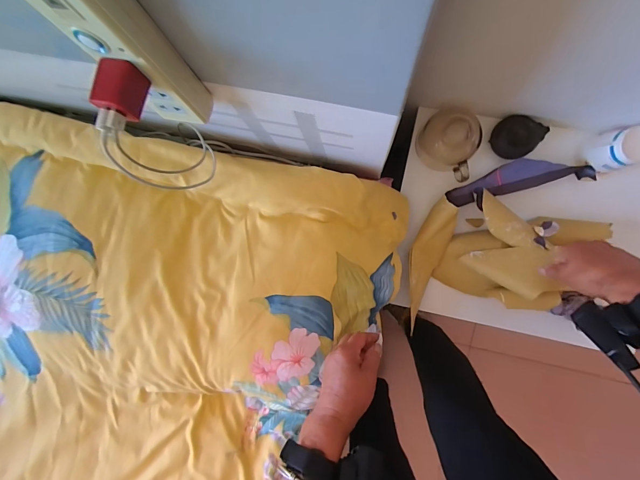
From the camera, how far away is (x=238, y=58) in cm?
36.0

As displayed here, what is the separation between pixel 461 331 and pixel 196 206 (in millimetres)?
955

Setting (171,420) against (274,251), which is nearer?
(274,251)

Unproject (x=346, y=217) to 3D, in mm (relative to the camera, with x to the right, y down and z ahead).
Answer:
(40, -34, 480)

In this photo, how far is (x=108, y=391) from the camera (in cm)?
58.3

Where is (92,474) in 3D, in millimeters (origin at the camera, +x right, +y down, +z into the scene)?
(-450, 465, 619)

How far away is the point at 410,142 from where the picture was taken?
58.5 centimetres

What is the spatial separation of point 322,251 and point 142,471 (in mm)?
557

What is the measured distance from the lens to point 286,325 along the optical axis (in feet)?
1.546

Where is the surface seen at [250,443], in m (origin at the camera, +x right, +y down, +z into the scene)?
(-0.130, 0.383, 0.588)

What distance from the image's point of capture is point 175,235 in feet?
1.559

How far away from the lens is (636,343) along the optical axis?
0.997 ft

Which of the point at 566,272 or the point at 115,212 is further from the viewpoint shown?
the point at 115,212

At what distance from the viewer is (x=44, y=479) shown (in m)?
0.644

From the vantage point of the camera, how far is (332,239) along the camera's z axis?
47.5 centimetres

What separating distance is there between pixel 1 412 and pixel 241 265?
2.020 feet

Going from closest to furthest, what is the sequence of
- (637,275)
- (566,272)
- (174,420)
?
1. (637,275)
2. (566,272)
3. (174,420)

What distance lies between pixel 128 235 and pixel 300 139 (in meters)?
0.294

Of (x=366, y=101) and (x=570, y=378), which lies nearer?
(x=366, y=101)

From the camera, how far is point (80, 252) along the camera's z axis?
1.534 ft

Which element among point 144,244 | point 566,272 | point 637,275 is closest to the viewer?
point 637,275

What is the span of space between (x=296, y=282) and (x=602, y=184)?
658 mm

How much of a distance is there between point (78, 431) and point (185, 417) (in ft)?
0.755
